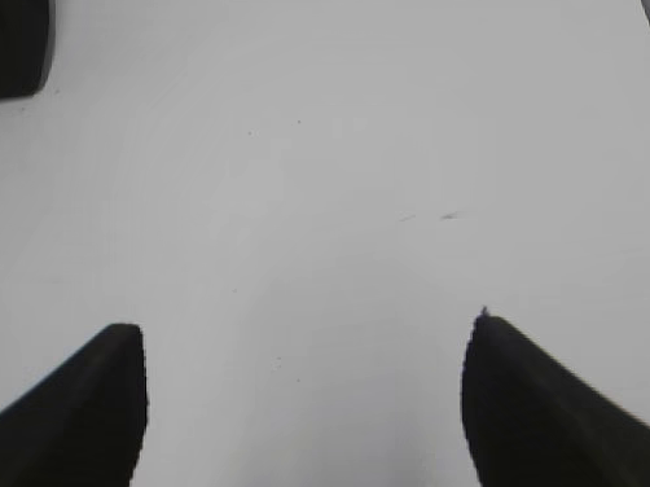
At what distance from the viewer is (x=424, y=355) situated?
33.8 cm

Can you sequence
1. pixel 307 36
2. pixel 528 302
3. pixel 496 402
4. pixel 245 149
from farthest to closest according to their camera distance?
pixel 307 36 → pixel 245 149 → pixel 528 302 → pixel 496 402

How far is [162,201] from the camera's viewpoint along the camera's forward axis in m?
0.383

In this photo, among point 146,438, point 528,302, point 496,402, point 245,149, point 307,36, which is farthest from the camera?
point 307,36

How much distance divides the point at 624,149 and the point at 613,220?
6.1cm

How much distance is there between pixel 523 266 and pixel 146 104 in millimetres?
263

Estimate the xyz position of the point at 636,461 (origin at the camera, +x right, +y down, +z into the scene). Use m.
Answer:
(0.036, 0.025, 0.075)

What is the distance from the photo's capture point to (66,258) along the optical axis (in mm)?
360

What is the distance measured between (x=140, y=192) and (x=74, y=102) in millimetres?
90

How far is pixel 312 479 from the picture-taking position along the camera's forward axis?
0.303m

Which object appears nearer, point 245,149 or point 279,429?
point 279,429

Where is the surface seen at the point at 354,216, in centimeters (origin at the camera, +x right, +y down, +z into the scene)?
(1.8, -1.6, 38.3)

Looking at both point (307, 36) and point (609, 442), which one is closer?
point (609, 442)

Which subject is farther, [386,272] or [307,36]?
[307,36]

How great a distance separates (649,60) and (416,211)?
0.227m

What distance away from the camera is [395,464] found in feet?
1.012

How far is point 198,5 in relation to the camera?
0.478 metres

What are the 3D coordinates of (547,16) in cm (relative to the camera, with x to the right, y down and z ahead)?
(16.9, -17.3, 48.9)

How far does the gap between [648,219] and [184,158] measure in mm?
288

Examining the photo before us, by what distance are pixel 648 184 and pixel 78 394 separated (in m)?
0.401

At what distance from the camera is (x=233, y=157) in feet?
1.323

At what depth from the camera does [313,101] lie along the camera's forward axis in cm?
43.2

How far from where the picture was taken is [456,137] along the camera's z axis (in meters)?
0.420
